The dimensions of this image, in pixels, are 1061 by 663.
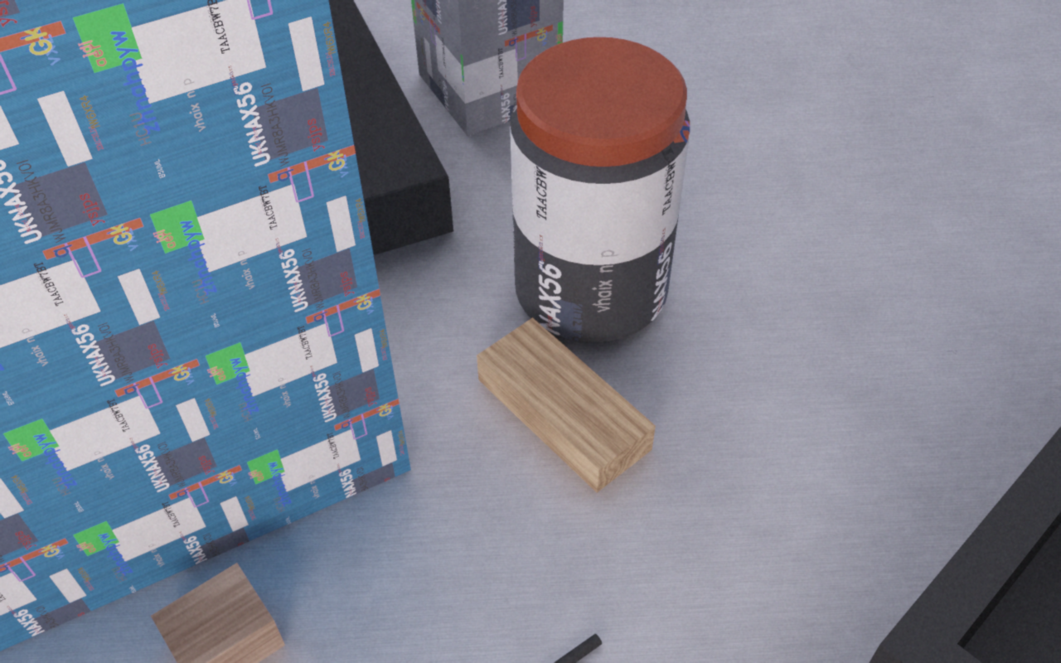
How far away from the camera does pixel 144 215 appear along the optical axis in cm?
32.3

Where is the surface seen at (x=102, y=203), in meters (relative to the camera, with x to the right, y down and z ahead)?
(-0.124, -0.037, 0.313)

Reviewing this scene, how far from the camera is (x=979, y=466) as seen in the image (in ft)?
1.61

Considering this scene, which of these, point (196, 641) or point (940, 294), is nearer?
point (196, 641)

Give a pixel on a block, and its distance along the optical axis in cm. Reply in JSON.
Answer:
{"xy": [565, 404], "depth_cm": 49.2}

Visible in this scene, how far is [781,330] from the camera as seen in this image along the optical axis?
544 mm

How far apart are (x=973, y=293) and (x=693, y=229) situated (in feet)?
0.48

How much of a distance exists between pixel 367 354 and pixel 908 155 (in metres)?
0.37

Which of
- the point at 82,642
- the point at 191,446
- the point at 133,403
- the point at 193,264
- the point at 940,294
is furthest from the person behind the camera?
the point at 940,294

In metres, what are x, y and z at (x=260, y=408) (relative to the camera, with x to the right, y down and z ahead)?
(-0.102, 0.029, 0.411)

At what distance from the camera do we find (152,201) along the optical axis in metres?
0.32

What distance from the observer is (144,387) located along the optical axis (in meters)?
0.37

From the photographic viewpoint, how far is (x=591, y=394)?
495mm

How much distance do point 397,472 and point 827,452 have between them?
0.20m

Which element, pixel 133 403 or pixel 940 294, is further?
pixel 940 294

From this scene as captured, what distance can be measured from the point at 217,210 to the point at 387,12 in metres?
0.42

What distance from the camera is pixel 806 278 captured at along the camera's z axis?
566 millimetres

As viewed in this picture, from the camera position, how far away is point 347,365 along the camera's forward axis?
0.42 meters
